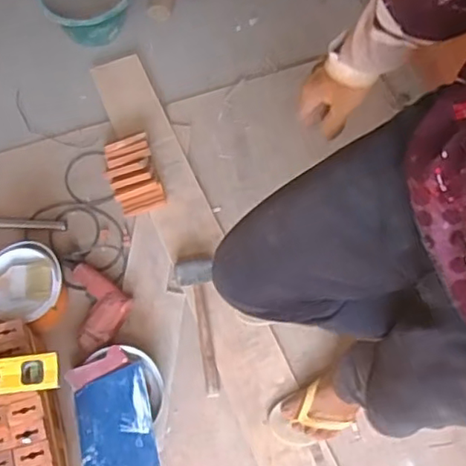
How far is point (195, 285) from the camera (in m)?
1.268
